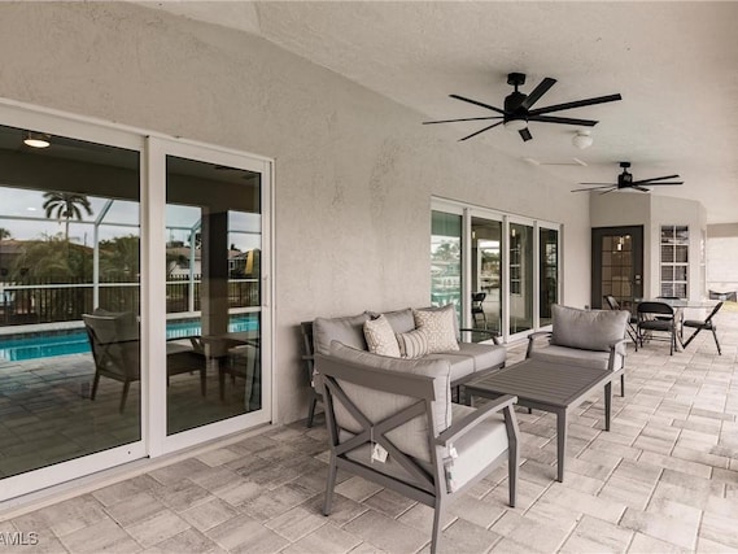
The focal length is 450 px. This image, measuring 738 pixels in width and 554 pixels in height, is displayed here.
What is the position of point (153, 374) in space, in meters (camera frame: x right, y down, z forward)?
(-1.42, 0.64, 2.98)

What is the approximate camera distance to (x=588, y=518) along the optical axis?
236cm

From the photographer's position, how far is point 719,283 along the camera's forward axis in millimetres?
14206

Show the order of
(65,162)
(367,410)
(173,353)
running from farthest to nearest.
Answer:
(173,353)
(65,162)
(367,410)

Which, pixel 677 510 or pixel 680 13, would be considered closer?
pixel 677 510

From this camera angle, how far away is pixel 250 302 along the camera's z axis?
11.8 feet

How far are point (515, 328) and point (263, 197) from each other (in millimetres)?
5481

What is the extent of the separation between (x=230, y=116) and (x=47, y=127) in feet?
3.85

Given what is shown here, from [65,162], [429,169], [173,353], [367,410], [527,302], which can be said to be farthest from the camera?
[527,302]

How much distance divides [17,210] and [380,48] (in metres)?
2.75

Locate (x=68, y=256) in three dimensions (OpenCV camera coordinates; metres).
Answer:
(-1.79, -0.12, 2.67)

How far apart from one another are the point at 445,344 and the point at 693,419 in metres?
2.17

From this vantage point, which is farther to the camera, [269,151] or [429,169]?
[429,169]

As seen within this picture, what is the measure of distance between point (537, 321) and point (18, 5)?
811 cm

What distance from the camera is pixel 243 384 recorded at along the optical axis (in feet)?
11.8

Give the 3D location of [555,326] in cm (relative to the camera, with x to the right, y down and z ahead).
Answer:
(198, 52, 483)

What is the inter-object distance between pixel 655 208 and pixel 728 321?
4034mm

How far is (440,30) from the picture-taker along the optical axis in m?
3.26

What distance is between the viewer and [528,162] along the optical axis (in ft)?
24.5

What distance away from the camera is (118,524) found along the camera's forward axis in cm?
226

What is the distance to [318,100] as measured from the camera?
157 inches

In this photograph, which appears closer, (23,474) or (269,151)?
(23,474)

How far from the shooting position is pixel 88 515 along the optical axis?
2344 mm
